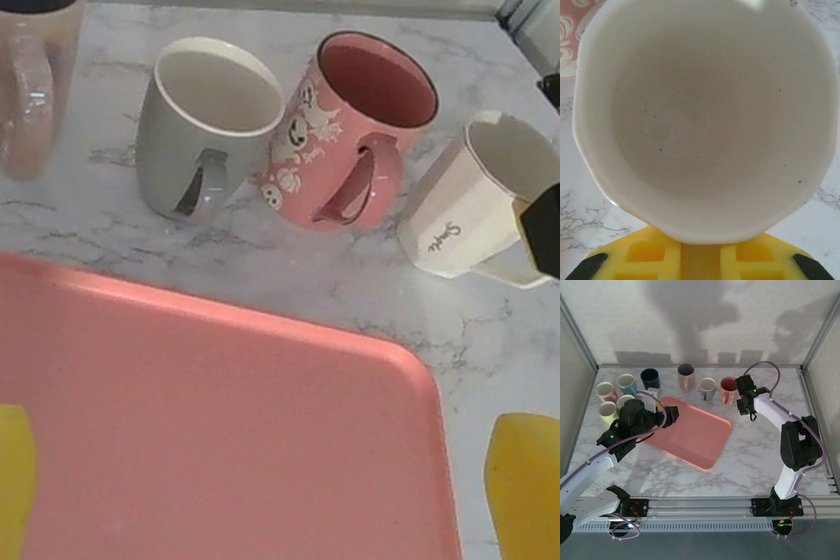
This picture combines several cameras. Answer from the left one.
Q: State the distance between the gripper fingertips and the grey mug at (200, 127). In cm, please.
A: 27.7 cm, roughly.
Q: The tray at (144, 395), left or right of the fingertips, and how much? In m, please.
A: Close to 0.067 m left.
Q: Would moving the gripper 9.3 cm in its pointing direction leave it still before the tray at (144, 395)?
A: yes
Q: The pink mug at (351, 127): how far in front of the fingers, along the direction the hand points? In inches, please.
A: Looks like 12.3 in.
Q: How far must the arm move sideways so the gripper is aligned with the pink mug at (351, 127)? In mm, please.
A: Estimate: 51 mm right.
